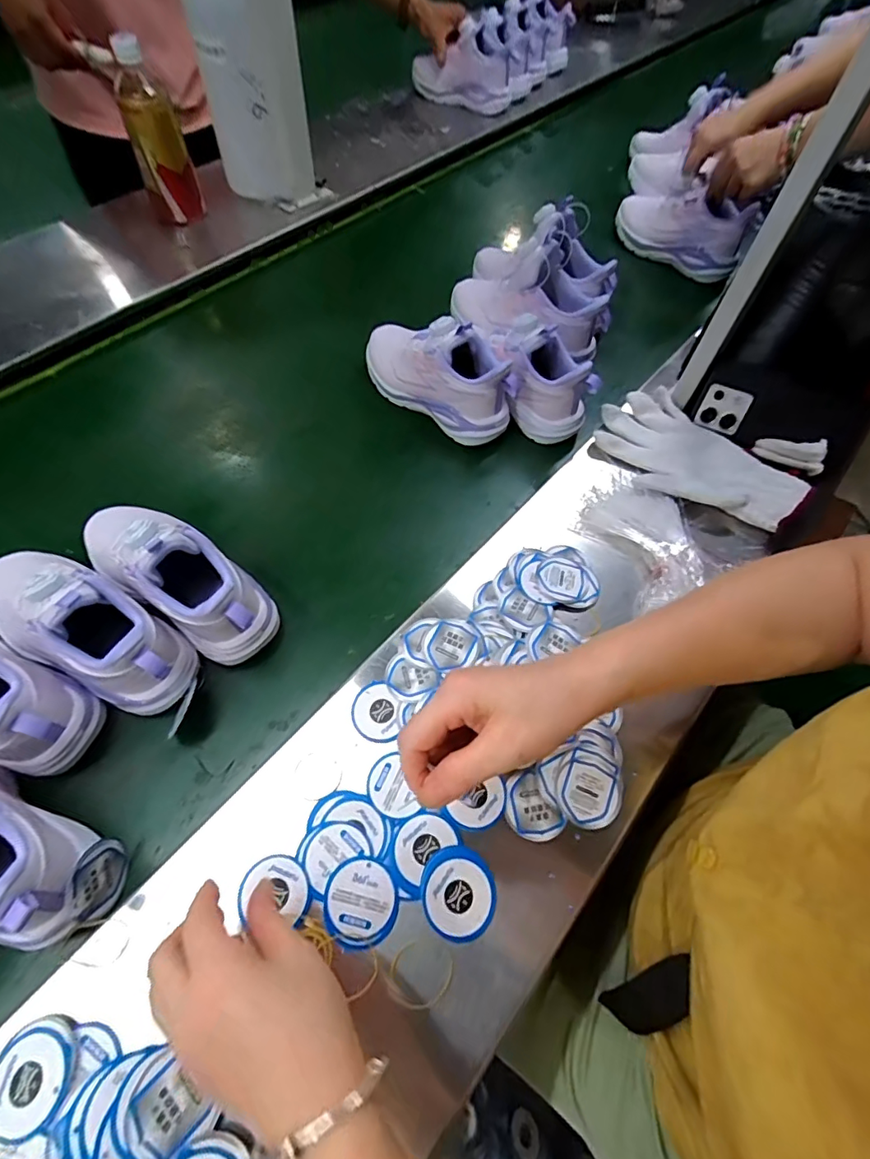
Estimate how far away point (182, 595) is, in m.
0.40
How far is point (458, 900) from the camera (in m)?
0.34
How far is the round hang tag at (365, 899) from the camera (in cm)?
34.4
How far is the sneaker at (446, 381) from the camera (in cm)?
58.9
